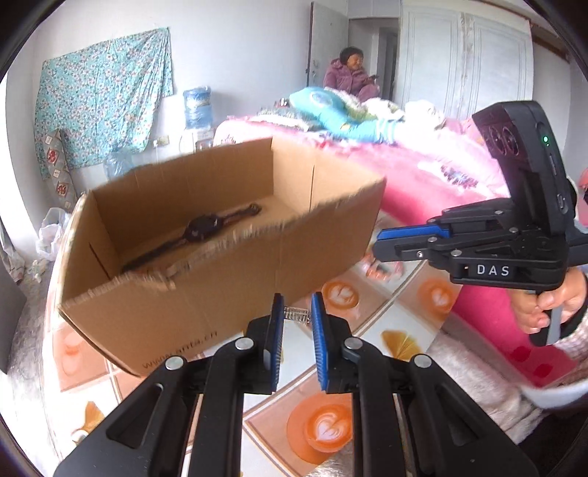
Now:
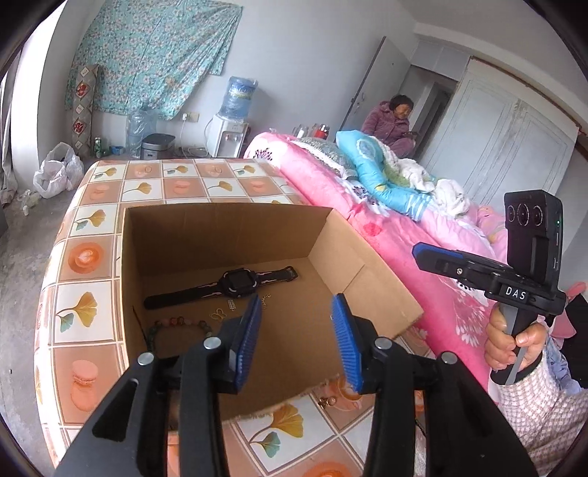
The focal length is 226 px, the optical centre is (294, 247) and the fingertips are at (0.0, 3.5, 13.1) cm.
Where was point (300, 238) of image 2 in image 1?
[256, 176]
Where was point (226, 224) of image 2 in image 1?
[174, 177]
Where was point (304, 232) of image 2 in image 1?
[256, 169]
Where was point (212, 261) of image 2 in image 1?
[179, 221]
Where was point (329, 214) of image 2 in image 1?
[272, 141]
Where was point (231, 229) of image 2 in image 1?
[180, 181]
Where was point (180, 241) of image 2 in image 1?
[141, 205]
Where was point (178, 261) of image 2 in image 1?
[146, 226]
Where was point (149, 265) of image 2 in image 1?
[122, 236]
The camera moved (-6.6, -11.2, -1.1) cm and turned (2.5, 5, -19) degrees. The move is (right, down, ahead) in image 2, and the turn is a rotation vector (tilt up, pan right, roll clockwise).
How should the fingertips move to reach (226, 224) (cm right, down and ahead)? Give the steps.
Same point in image 1: (174, 177)
Lens distortion: too large to triangulate
Depth ≈ 28.0 cm
Right of the camera ≈ -8.6 cm
Down from the camera ≈ -2.9 cm
From the fingertips = (right, down, depth) − fingertips = (-8.6, -2.9, 28.0) − (0.0, 3.5, 13.1) = (-8.6, -6.4, 14.9) cm
Is that point where the fingertips would close? no
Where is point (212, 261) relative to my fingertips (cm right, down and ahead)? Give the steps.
Same point in image 1: (179, 221)
Lens distortion: too large to triangulate
Depth ≈ 30.8 cm
Right of the camera ≈ -11.7 cm
Down from the camera ≈ 2.1 cm
From the fingertips = (right, down, depth) − fingertips = (-11.7, 2.1, 30.8) − (0.0, 3.5, 13.1) = (-11.7, -1.4, 17.7) cm
Is that point where the fingertips would close? no
